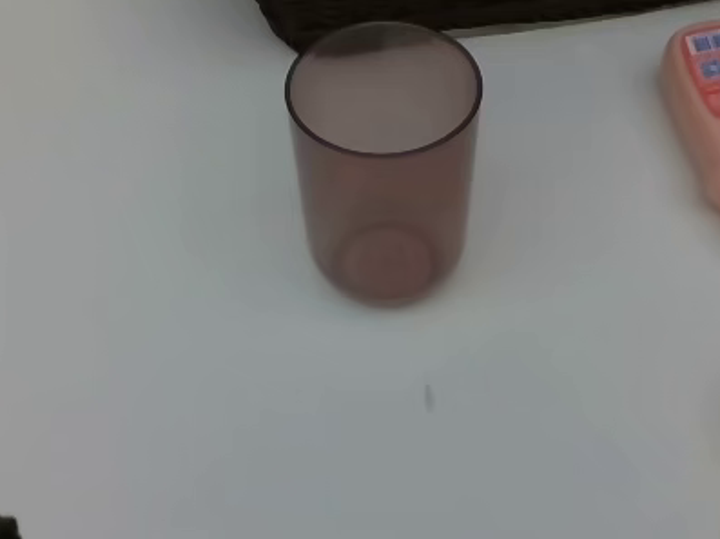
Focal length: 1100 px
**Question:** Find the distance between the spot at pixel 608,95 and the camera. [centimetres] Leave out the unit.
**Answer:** 50.7

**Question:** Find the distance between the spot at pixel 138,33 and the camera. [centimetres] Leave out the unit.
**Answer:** 54.0

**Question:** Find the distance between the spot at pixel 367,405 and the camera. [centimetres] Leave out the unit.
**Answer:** 40.8

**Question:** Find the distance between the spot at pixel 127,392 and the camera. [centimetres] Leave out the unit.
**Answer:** 41.4

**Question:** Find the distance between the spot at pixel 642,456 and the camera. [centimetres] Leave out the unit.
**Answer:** 39.3

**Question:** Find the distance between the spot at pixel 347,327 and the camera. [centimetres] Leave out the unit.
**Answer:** 43.0

